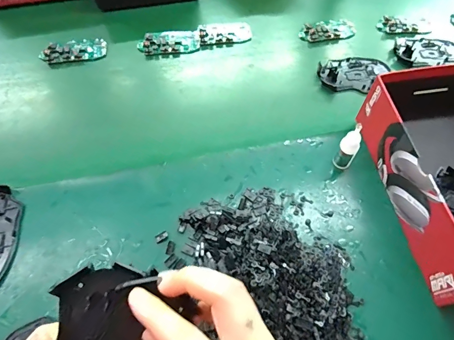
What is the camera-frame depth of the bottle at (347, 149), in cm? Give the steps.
Edges: (360, 123), (337, 169)
Physical size across the line of sight ~ 6.0 cm
Size in pixels = sqrt((360 - 337)**2 + (169 - 123)**2) = 51 px
Focal length ~ 330 px
Depth = focal length * physical size / size in pixels = 330 * 6.0 / 51 = 38.8 cm
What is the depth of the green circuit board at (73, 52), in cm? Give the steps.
Edges: (39, 55), (107, 48)
Physical size across the line of sight ~ 10.9 cm
Size in pixels = sqrt((107 - 39)**2 + (55 - 48)**2) = 68 px
Depth = focal length * physical size / size in pixels = 330 * 10.9 / 68 = 52.9 cm
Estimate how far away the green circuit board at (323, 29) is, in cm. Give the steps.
Edges: (298, 34), (355, 28)
Physical size across the line of sight ~ 9.9 cm
Size in pixels = sqrt((355 - 298)**2 + (34 - 28)**2) = 57 px
Depth = focal length * physical size / size in pixels = 330 * 9.9 / 57 = 57.3 cm
